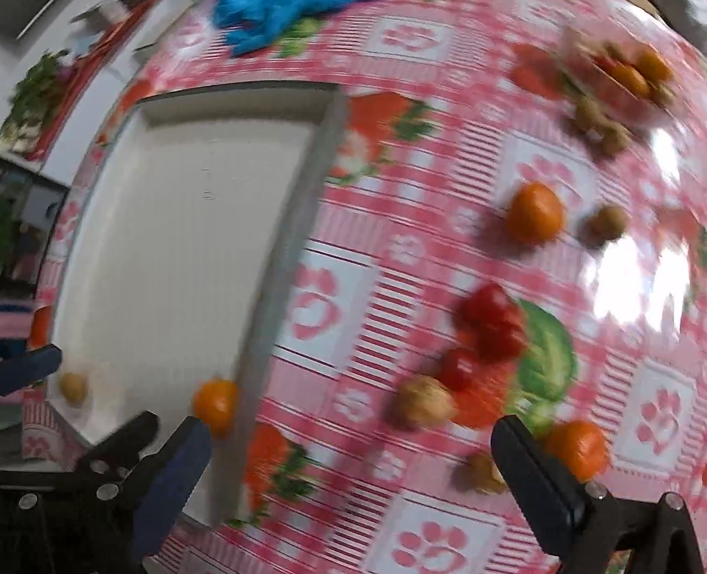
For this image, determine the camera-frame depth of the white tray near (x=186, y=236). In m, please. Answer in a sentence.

The distance from the camera to the white tray near (x=186, y=236) is 0.218m.

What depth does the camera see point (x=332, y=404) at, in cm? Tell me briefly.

Point (x=332, y=404) is at a depth of 18.1cm.

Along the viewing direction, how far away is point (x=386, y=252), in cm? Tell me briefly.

Along the camera's viewing axis, point (x=386, y=252) is 19.4cm out.

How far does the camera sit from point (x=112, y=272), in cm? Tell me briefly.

From the lens, point (x=112, y=272) is about 22.9cm away.

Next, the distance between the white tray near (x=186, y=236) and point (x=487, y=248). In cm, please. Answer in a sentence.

The estimated distance from point (x=487, y=248) to the white tray near (x=186, y=236) is 20.2cm.

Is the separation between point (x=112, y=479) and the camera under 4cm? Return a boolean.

false

